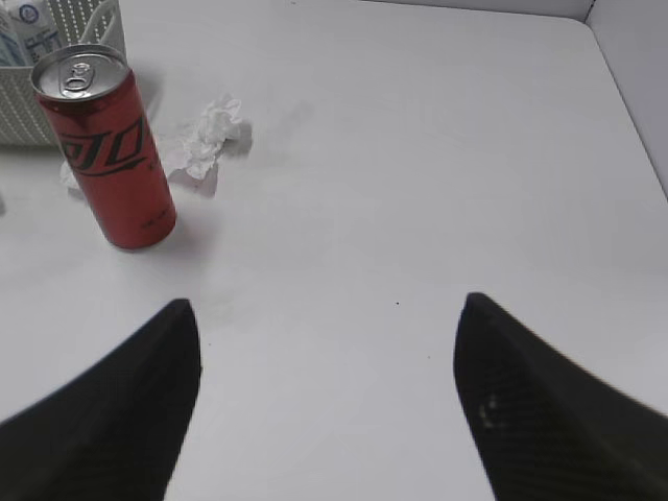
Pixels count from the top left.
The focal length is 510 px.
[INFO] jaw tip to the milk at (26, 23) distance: 411 mm.
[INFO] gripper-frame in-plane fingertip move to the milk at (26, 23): Left by 229 mm / up by 55 mm.
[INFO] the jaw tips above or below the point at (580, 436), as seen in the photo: Above.
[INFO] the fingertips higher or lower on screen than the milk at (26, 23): Lower.
